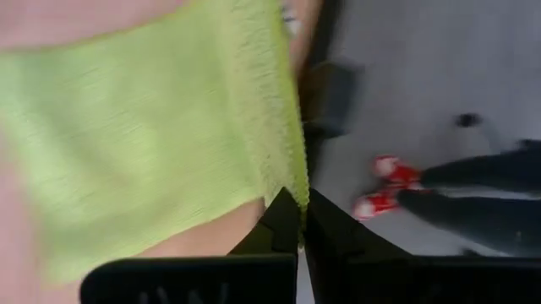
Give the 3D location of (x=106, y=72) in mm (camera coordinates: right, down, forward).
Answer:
(-118, -59, 193)

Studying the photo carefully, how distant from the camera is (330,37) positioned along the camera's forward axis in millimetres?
234

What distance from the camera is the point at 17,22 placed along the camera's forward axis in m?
0.18

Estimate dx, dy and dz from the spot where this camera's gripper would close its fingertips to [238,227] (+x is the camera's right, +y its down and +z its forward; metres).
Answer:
(-0.037, 0.038, 0.104)

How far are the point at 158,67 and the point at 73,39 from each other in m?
0.06

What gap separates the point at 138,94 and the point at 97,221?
0.311 feet

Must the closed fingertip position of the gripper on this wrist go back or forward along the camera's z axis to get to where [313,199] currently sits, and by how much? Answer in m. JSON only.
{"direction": "back", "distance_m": 0.018}

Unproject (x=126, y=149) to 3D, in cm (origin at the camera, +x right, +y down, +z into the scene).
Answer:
(-10.5, -0.3, 19.5)

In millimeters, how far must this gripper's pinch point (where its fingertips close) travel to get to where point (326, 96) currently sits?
88

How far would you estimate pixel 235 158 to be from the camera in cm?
21.4

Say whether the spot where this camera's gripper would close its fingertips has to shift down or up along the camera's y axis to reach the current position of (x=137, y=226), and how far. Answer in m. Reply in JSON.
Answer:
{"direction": "down", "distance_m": 0.033}

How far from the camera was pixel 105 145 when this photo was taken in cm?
19.2

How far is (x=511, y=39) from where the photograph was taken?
1230 mm

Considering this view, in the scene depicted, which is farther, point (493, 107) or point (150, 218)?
point (493, 107)

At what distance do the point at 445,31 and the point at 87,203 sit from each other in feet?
4.41

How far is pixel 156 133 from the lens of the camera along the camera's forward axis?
20.1 cm

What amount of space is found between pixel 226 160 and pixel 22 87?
0.14 meters

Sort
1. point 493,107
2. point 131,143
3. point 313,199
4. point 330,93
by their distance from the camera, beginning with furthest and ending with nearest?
point 493,107 → point 131,143 → point 330,93 → point 313,199

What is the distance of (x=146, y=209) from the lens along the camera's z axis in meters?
0.20

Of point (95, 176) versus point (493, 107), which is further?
point (493, 107)

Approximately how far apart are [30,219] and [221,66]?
168 mm

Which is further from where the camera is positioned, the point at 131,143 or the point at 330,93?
the point at 131,143

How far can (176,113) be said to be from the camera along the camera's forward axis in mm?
204

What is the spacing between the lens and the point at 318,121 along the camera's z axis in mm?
176

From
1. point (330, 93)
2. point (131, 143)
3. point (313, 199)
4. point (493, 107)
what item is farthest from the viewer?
point (493, 107)

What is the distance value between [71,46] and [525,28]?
5.744 feet

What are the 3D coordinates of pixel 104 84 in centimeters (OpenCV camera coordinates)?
(-12.0, -5.0, 19.3)
